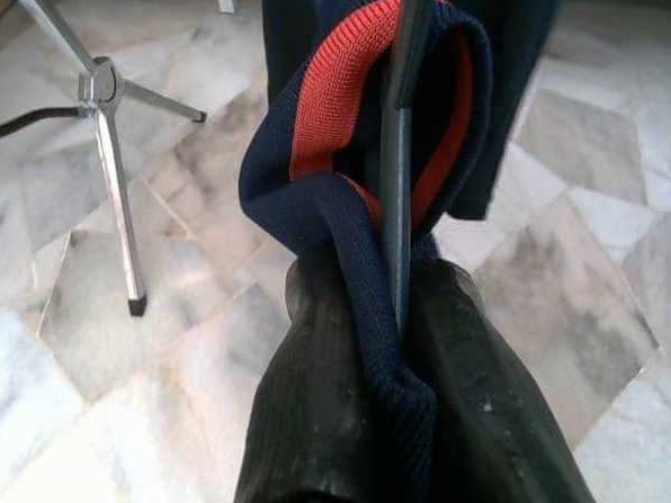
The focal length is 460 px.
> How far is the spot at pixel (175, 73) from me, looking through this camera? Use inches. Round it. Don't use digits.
forty-two inches
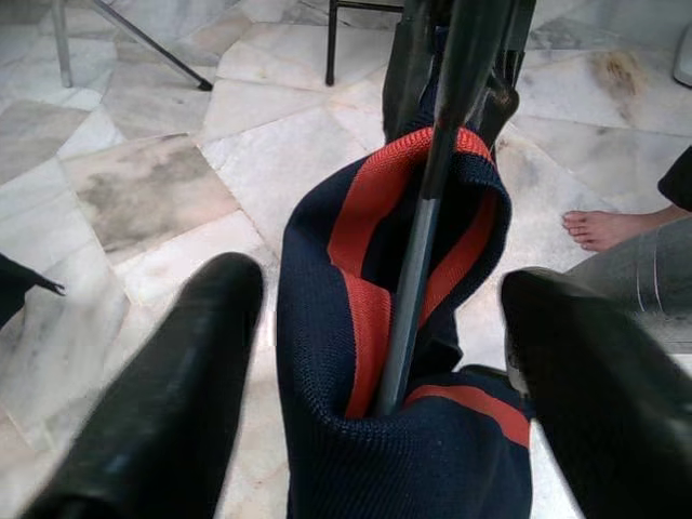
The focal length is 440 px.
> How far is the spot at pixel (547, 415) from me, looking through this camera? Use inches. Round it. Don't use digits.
three inches
